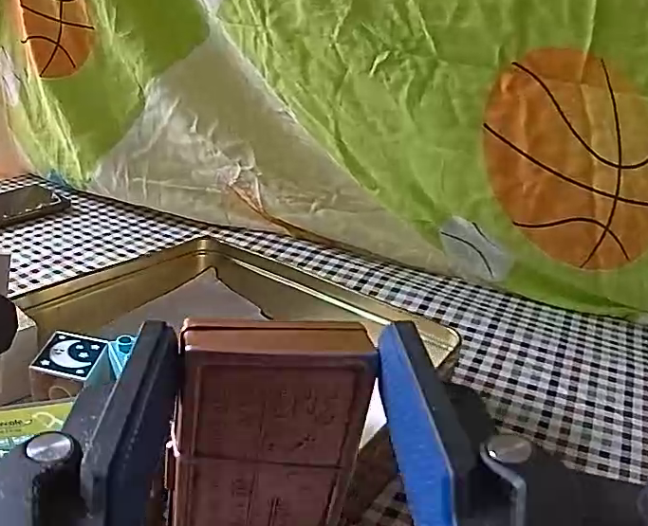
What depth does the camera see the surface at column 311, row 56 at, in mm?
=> 440 millimeters
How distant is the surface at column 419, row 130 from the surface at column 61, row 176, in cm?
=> 37.9 centimeters
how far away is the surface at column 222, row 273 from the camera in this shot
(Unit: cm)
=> 40.8 centimeters
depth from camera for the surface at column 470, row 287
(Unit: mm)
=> 489 millimeters
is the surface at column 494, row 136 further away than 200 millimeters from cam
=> yes
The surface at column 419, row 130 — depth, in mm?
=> 428 millimeters
